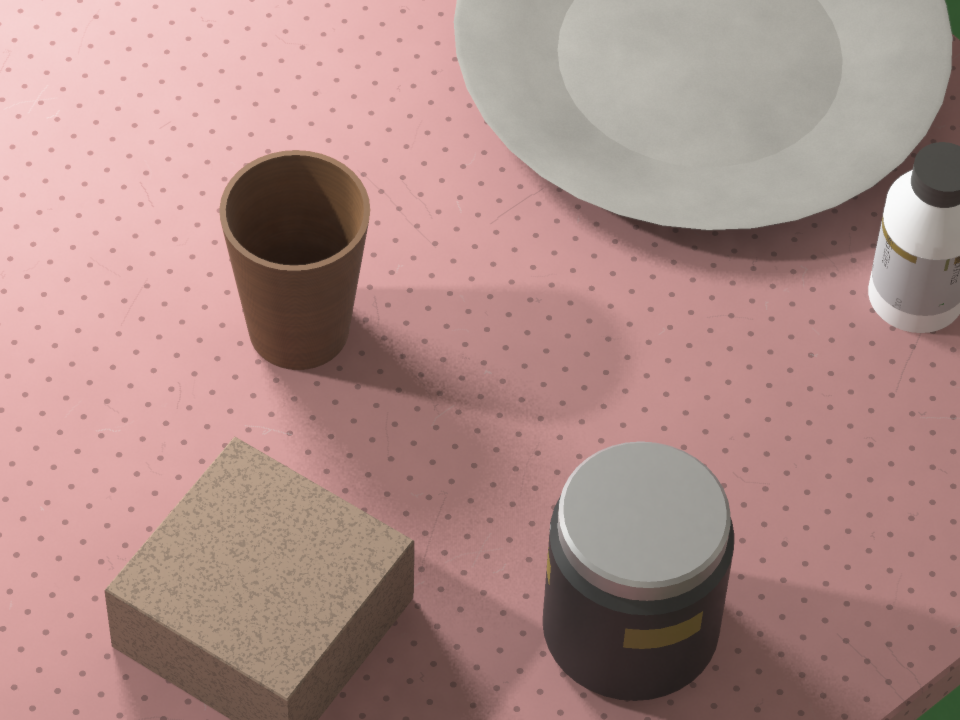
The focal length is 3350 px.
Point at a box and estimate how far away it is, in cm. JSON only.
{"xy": [260, 590], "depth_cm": 152.1}
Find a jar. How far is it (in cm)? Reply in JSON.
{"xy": [637, 571], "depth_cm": 147.2}
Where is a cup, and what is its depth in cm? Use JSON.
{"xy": [296, 229], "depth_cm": 164.5}
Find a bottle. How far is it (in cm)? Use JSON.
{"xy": [920, 245], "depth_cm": 161.8}
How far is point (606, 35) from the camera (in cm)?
177.5
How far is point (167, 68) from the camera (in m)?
1.760
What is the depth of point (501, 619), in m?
1.577
